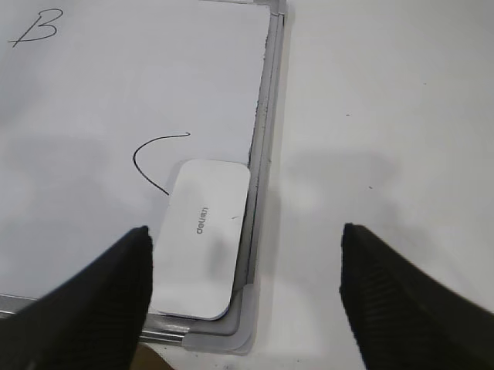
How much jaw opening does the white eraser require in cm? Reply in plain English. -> My estimate is 6.2cm.
